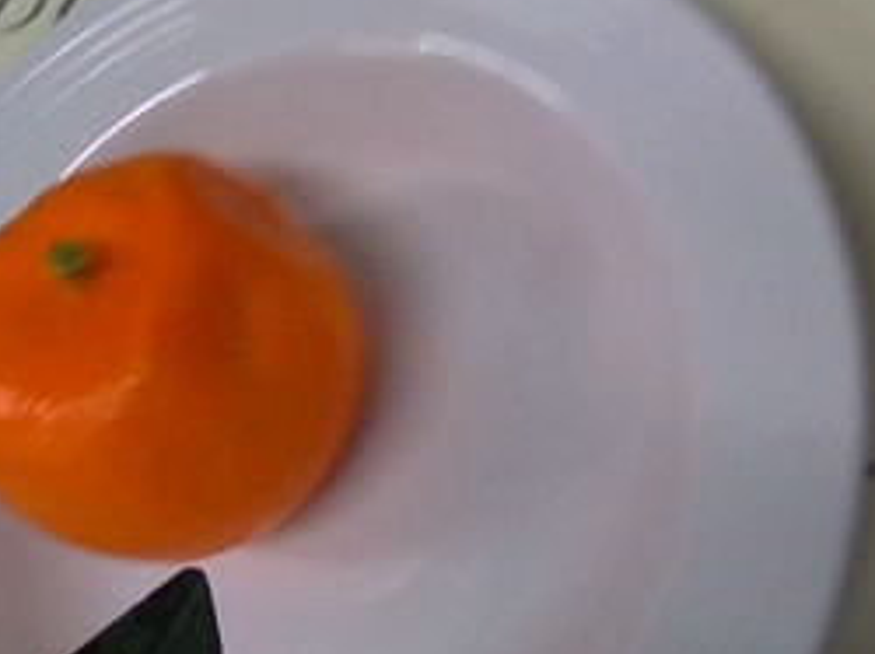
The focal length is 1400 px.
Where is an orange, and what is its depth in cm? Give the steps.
Position in the image: (148, 340)
Edge pixels: (12, 223), (296, 508)
Size in the image = sqrt((296 - 12)^2 + (508 - 223)^2) = 402 px
Real size: about 7.3 cm
Distance = focal length * real size / size in the image = 1400 * 7.3 / 402 = 25.4 cm
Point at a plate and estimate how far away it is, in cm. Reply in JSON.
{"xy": [523, 648], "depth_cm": 26.0}
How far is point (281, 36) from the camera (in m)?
0.302
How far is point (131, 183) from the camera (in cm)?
25.6
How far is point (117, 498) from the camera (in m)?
0.236
